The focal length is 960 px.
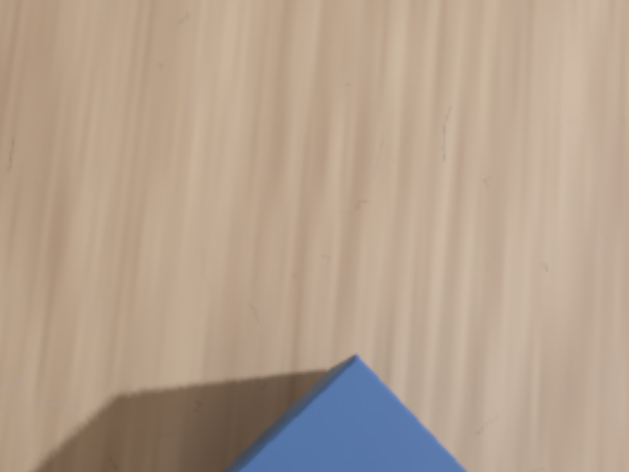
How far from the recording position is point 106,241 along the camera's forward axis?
0.604 ft

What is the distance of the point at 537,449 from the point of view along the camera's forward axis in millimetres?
183

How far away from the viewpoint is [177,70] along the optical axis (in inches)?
7.55

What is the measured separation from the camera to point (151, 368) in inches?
7.10

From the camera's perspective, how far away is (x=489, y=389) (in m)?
0.185

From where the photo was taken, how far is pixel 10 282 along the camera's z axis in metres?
0.181

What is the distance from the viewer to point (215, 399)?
18.0 cm

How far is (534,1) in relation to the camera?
201mm

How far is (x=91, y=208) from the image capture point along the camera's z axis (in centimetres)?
18.5
